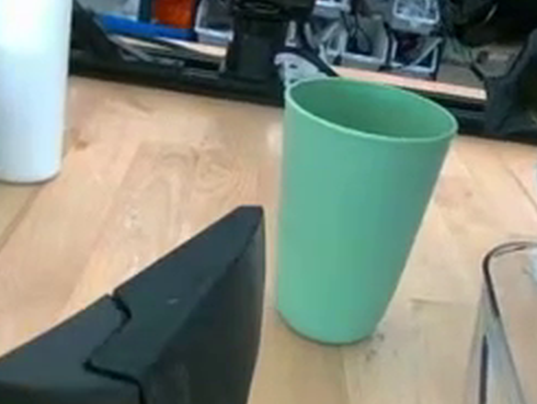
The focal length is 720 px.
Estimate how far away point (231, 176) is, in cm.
53.5
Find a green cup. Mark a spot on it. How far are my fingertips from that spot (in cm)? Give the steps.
Where the fingertips would meet: pixel (403, 234), depth ≈ 10.9 cm
Green cup: pixel (338, 236), depth ≈ 34.1 cm
Forward = object depth - fingertip depth = 34.1 - 10.9 = 23.2 cm
Right of the fingertips ≈ -0.8 cm
Down from the fingertips ≈ 4.0 cm
Distance = √(forward² + right² + down²) = √(23.2² + (-0.8)² + 4.0²) = 23.6 cm
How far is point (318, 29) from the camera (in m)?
2.252
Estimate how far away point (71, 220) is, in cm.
43.6
